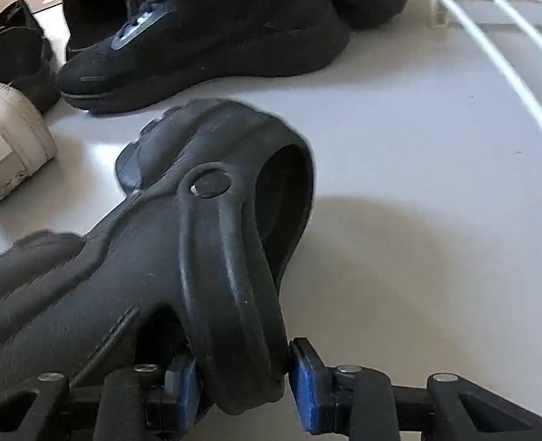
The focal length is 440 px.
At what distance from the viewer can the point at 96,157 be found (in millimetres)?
367

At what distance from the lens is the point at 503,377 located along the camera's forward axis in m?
0.195

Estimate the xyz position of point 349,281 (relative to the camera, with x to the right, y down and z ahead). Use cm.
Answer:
(4.5, 3.5, 24.8)

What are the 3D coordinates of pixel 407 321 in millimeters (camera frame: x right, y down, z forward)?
(74, 53, 226)

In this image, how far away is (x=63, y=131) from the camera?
1.340ft

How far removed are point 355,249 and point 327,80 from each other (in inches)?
7.23

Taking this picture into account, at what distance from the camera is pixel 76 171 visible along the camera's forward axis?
36.0 centimetres

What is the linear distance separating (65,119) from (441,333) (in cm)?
40.6

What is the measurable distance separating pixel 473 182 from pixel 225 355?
23.7 centimetres

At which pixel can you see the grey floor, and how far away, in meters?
(432, 257), 0.248 meters

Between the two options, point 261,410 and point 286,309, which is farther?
point 286,309

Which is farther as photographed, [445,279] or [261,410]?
[445,279]

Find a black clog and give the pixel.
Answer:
[112,281]

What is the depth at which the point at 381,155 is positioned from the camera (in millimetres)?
308

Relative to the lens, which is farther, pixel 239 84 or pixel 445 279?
pixel 239 84

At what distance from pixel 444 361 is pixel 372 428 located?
16.4 cm

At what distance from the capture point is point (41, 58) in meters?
0.435

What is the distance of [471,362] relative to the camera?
8.03 inches

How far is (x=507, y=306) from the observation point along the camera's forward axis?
0.717 ft
